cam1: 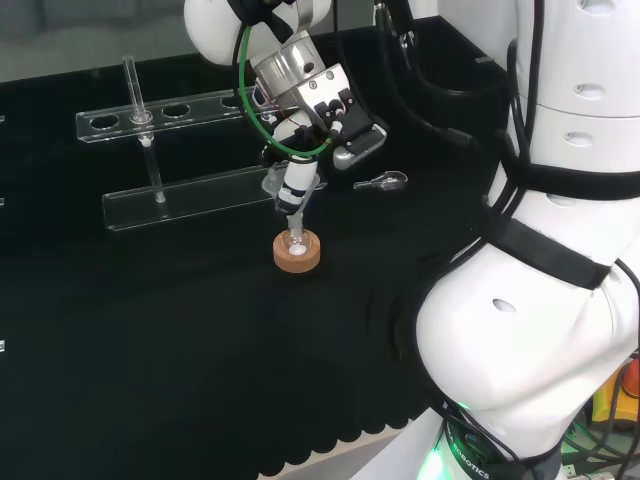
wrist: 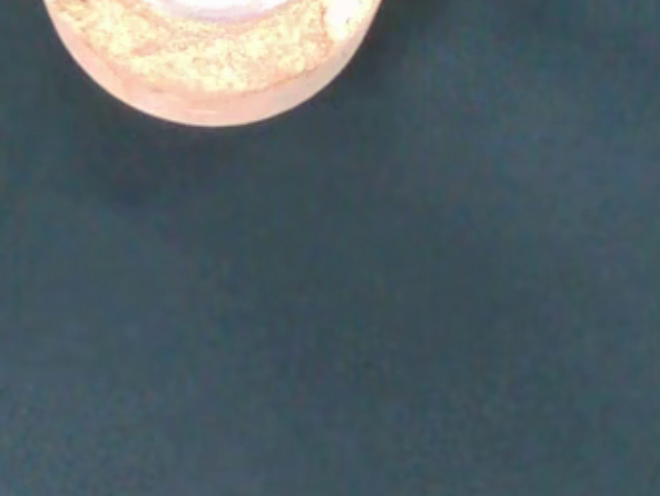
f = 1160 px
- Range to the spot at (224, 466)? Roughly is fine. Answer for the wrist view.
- Approx. 257 mm.
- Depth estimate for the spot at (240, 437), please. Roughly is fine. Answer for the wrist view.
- Approx. 258 mm.
